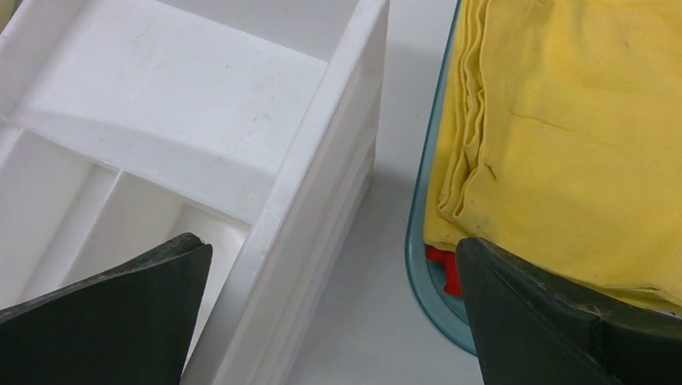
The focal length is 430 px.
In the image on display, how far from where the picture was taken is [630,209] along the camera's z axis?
32.3 cm

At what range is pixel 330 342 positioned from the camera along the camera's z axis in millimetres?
378

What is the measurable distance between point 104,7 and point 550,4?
0.326m

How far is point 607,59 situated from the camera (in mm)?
347

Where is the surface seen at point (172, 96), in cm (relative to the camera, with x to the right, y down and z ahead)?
(-8.1, -4.6, 20.5)

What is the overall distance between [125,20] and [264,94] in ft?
0.272

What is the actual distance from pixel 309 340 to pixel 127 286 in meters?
0.304

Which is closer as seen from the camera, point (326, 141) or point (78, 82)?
point (326, 141)

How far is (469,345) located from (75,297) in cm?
26.5

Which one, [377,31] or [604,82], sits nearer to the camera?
[377,31]

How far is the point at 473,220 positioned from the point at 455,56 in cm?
12.3

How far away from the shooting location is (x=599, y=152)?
0.333 metres

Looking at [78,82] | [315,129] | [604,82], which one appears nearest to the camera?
[315,129]

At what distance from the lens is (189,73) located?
20.8 centimetres

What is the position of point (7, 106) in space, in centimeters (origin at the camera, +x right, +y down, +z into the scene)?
(-15.6, -4.1, 19.8)

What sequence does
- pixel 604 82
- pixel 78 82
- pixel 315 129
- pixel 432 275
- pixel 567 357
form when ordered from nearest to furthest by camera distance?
pixel 567 357 → pixel 315 129 → pixel 78 82 → pixel 432 275 → pixel 604 82

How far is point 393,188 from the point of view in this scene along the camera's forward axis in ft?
1.335

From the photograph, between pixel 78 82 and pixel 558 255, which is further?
pixel 558 255

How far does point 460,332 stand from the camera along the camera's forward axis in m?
0.295

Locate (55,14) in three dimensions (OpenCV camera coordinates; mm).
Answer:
(-139, -87, 206)

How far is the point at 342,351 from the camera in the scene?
37.5cm

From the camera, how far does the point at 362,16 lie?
15.1cm

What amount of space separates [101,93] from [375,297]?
0.892ft
